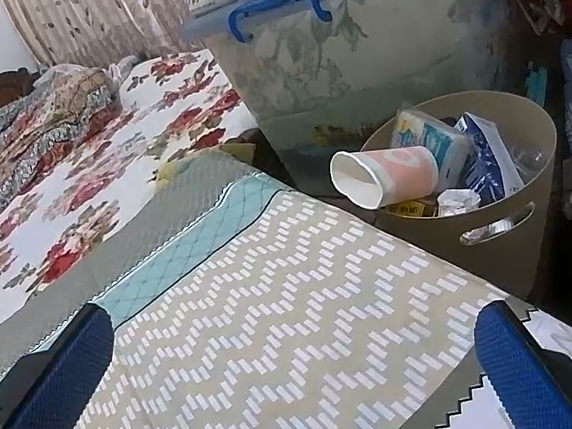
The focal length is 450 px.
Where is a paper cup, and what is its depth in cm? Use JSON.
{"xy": [384, 173], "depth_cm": 38.5}
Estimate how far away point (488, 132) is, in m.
0.432
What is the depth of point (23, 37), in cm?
218.1
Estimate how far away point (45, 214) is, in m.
1.088
